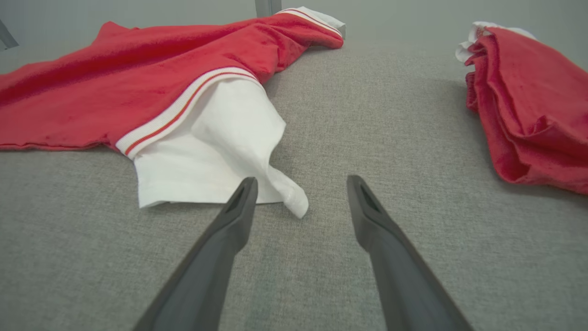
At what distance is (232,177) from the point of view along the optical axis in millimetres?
158

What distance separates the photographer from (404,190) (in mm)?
153

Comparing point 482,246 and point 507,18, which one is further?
point 507,18

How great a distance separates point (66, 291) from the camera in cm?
12.2

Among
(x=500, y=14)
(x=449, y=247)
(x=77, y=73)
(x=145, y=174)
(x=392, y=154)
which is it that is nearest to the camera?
(x=449, y=247)

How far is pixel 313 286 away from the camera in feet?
0.40

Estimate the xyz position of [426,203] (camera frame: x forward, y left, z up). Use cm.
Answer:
(14.7, -8.6, -2.5)

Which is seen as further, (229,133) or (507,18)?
(507,18)

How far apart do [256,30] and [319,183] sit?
185 mm

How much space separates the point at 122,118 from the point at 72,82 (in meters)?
0.13

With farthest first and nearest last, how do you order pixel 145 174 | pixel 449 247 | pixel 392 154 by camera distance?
1. pixel 392 154
2. pixel 145 174
3. pixel 449 247

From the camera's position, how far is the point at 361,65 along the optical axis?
27.1 cm

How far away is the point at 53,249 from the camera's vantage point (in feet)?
0.44

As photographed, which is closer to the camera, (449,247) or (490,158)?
(449,247)

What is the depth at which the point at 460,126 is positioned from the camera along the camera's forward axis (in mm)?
193

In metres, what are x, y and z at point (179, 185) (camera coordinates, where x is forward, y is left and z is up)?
(0.149, 0.076, -0.013)

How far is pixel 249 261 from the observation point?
0.13 meters

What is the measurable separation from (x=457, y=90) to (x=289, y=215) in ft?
0.73

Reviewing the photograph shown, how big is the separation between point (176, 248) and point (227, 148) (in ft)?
0.22

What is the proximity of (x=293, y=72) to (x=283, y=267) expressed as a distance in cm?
20.7

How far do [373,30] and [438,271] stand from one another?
2.222 ft

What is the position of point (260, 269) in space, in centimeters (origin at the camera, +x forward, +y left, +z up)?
(12.6, 1.9, -5.8)

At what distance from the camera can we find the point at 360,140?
0.598 ft
